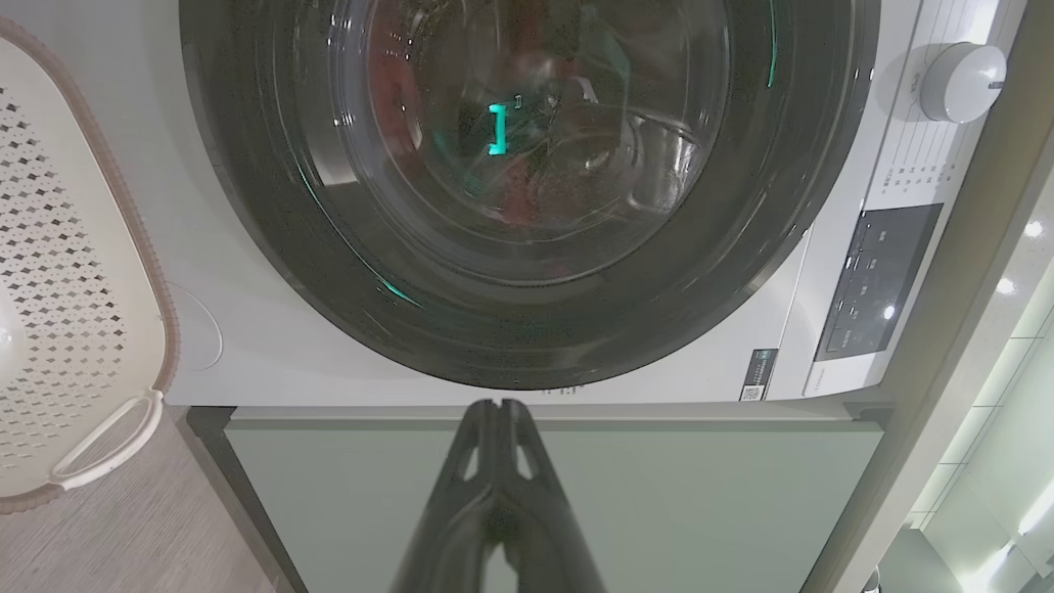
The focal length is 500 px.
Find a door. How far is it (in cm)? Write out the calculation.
Position in the image: (287, 226)
Opposite edges: (226, 195), (828, 195)
Apparent size = 828 - 226 = 602 px
Actual size ≈ 47.8 cm
Distance from the camera = focal length * actual size / apparent size = 500 * 47.8 / 602 = 39.7 cm
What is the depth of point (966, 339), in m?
0.450
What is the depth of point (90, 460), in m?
0.377
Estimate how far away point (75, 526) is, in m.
0.510
